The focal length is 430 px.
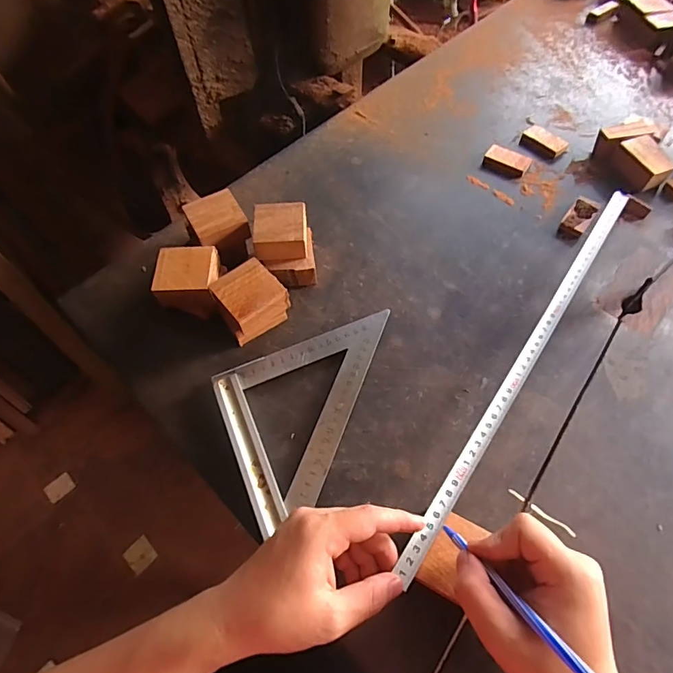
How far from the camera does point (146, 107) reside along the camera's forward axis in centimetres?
103.4

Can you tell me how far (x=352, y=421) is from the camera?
400mm

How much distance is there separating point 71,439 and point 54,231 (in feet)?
2.030

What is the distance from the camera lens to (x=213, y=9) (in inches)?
25.31

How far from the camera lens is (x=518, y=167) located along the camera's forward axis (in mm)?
562

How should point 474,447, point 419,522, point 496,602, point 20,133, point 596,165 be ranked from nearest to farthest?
point 496,602, point 419,522, point 474,447, point 596,165, point 20,133

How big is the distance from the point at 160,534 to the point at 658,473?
1147 millimetres

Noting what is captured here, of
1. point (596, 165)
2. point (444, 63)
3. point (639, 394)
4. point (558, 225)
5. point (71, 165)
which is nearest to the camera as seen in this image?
point (639, 394)

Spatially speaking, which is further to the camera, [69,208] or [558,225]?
[69,208]

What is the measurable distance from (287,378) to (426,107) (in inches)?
18.11

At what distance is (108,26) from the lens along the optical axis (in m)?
0.955

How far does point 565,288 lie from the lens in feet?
1.469

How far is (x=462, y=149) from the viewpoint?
589 millimetres

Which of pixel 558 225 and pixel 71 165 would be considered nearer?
pixel 558 225

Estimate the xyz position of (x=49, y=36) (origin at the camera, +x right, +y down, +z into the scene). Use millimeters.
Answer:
(-666, -695, 1012)

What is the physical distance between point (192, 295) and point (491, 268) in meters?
0.328

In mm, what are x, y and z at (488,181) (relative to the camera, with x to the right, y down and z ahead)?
(193, -197, 560)

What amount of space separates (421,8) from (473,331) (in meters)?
1.653

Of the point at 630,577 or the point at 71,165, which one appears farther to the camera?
the point at 71,165

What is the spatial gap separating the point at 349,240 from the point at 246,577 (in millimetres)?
367

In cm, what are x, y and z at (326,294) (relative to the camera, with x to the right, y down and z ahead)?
(-1.1, -4.6, 47.7)

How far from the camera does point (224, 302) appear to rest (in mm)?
406

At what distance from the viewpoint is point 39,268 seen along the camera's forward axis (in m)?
1.280
